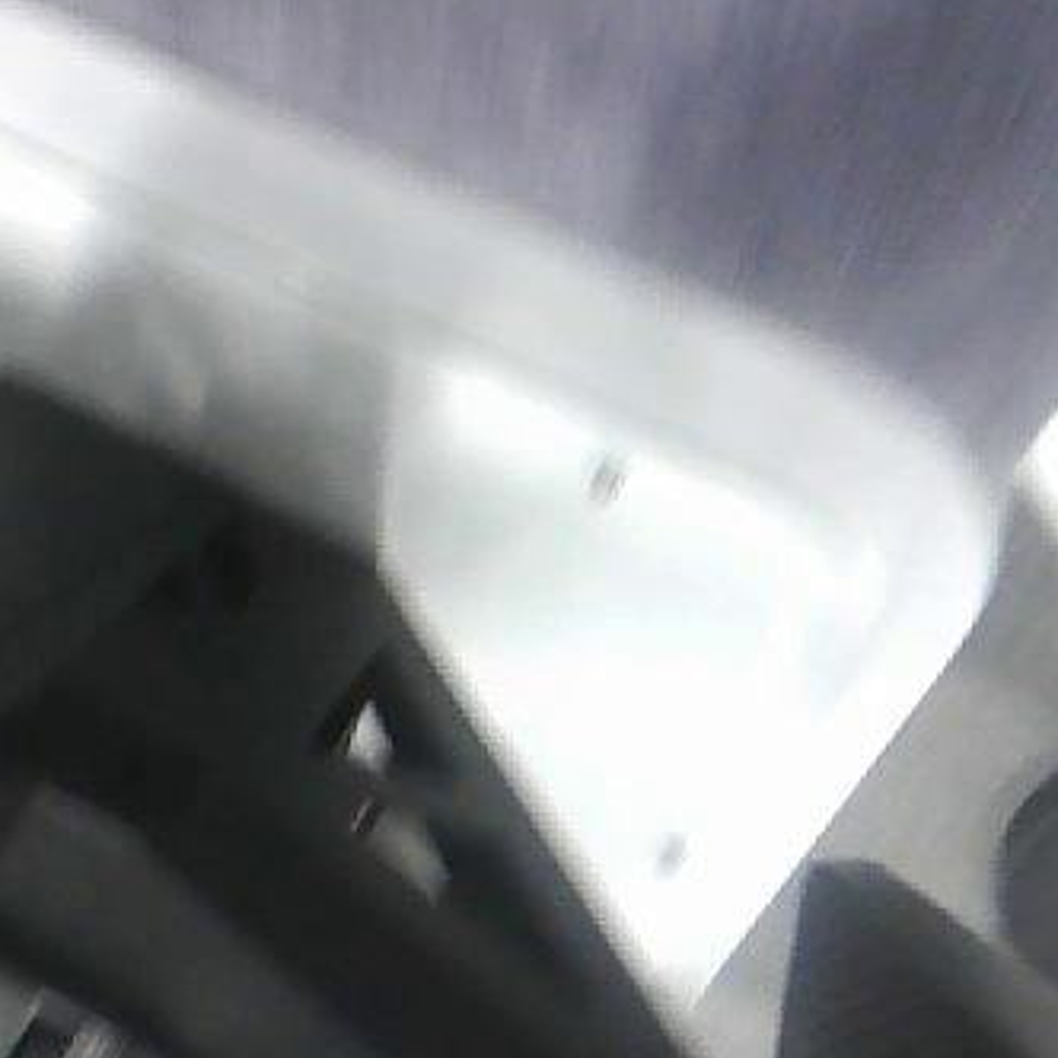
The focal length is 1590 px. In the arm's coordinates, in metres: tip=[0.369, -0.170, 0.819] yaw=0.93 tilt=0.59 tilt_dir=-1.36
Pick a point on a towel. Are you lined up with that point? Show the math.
Towel: at (607, 55)
Where the gripper would land: (646, 373)
Error right in the picture ≈ -0.010 m
Error up in the picture ≈ 0.035 m
Picture right, in the arm's axes = (cos(yaw), sin(yaw)) = (cos(0.93), sin(0.93)) = (0.598, 0.802)
Picture up, in the arm's axes = (-sin(yaw), cos(yaw)) = (-0.802, 0.598)
Move = error right × picture right + error up × picture up = -0.010 × (0.598, 0.802) + 0.035 × (-0.802, 0.598) = (-0.034, 0.013) m
Target = tip + move = (0.369, -0.170) + (-0.034, 0.013) = (0.335, -0.157) m
Length of the move = √((-0.034)² + 0.013²) = 0.036 m
Lined up (within 0.02 m)? 0.036 ≥ 0.02, so no
